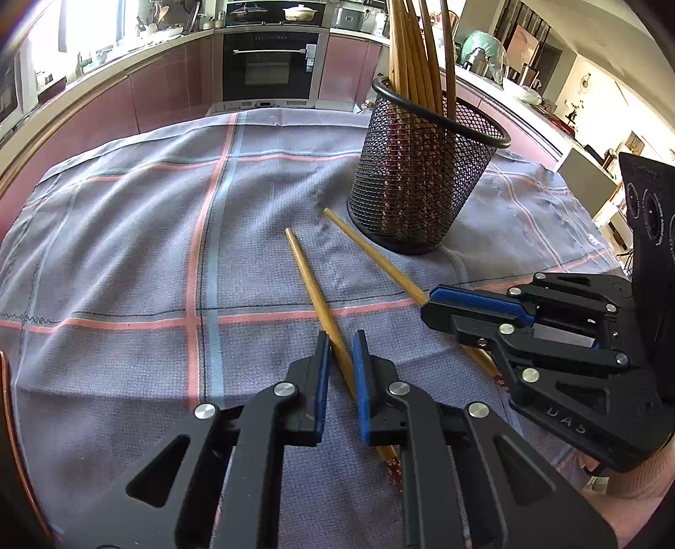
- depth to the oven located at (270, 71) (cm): 159.7
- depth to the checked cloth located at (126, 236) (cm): 13.3
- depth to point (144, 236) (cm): 13.7
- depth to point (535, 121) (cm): 51.0
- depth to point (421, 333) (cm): 14.1
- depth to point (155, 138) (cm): 19.9
